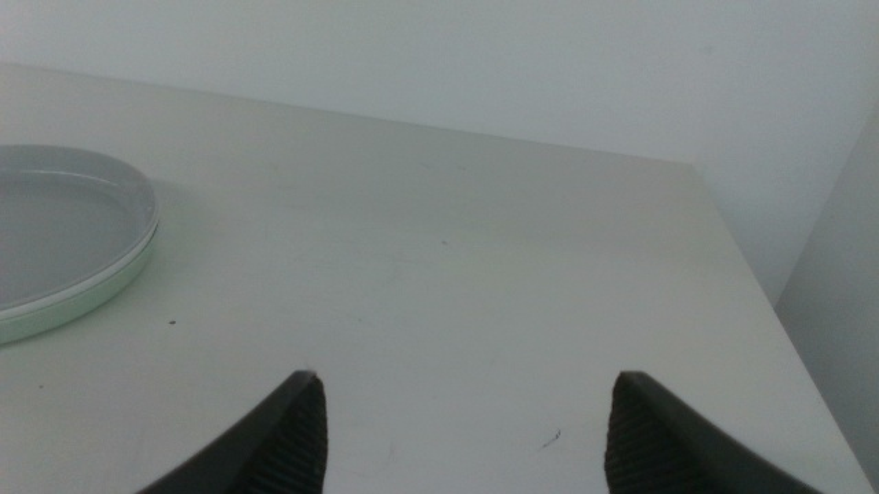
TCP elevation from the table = 5.9in.
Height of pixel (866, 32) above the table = 5.6in.
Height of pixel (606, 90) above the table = 2.3in.
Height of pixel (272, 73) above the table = 1.0in.
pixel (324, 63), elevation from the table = 1.7in.
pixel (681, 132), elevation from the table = 1.1in.
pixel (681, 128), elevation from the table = 1.2in.
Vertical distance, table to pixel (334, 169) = 0.0in.
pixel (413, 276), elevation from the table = 0.0in.
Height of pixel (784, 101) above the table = 2.8in.
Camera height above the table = 9.5in.
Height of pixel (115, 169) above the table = 0.9in.
